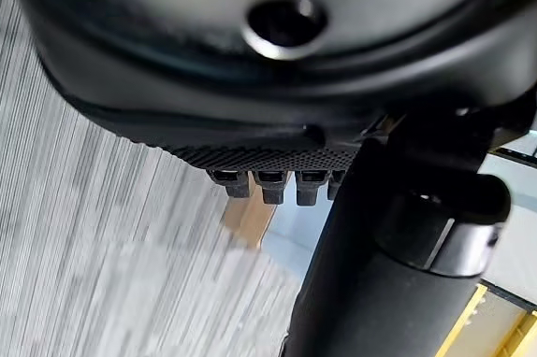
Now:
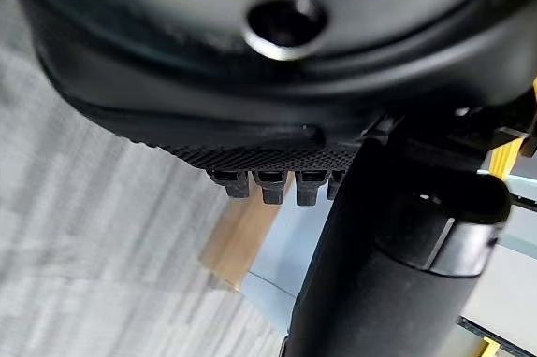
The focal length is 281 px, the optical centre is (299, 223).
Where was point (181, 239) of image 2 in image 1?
[205, 205]
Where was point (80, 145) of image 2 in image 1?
hidden
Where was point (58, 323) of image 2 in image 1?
[113, 281]
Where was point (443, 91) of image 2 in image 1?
on the gripper
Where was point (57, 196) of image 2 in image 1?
[108, 171]
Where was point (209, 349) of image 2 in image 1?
[231, 302]
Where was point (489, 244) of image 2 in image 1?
on the gripper
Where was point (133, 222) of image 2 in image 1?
[167, 192]
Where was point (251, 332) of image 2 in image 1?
[265, 287]
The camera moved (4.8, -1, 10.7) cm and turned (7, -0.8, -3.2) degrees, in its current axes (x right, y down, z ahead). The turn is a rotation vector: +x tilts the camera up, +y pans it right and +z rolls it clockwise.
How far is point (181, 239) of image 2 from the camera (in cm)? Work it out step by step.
Match in image 1: (205, 205)
Lens distortion: small
Without the rotation = (205, 205) rotated by (-7, 0.8, 3.2) degrees = (210, 234)
Shift in x = 210 − 181 = 29 px
Pixels from centre = 210 − 299 = -89 px
Depth = (focal length × move right − pixels from centre × move ahead) / shift = (281 × 4.8 − (-89) × 10.7) / 29 = (1348.8 − (-952.3)) / 29 = 2301.1 / 29 = 79.3 cm
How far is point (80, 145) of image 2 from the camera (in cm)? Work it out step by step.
Match in image 1: hidden, so can't triangulate
Estimated depth ≈ 50.5 cm
